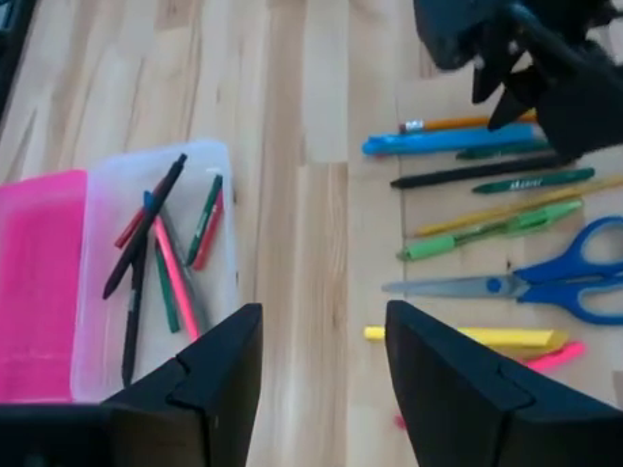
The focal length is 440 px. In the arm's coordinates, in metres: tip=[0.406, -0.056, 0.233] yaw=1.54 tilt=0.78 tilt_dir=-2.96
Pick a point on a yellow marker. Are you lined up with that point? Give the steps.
Yellow marker: pixel (532, 342)
Spot straight below the gripper: (368, 397)
Gap right in the image ≈ 0.116 m
Gap up in the image ≈ 0.033 m
Image right, in the arm's axes = (cos(yaw), sin(yaw)) = (cos(1.54), sin(1.54)) = (0.031, 1.000)
Image up, in the arm's axes = (-sin(yaw), cos(yaw)) = (-1.000, 0.031)
Move = gap right × image right + gap up × image up = 0.116 × (0.031, 1.000) + 0.033 × (-1.000, 0.031) = (-0.029, 0.117) m
Goal = tip + move = (0.406, -0.056) + (-0.029, 0.117) = (0.377, 0.061) m
Length of the move = √((-0.029)² + 0.117²) = 0.121 m
Lined up (within 0.02 m)? 0.121 ≥ 0.02, so no
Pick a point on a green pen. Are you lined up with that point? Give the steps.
Green pen: pixel (532, 221)
Spot straight below the gripper: (368, 397)
Gap right in the image ≈ 0.132 m
Gap up in the image ≈ 0.121 m
Image right, in the arm's axes = (cos(yaw), sin(yaw)) = (cos(1.54), sin(1.54)) = (0.031, 1.000)
Image up, in the arm's axes = (-sin(yaw), cos(yaw)) = (-1.000, 0.031)
Move = gap right × image right + gap up × image up = 0.132 × (0.031, 1.000) + 0.121 × (-1.000, 0.031) = (-0.117, 0.136) m
Goal = tip + move = (0.406, -0.056) + (-0.117, 0.136) = (0.289, 0.080) m
Length of the move = √((-0.117)² + 0.136²) = 0.179 m
Lined up (within 0.02 m)? 0.179 ≥ 0.02, so no
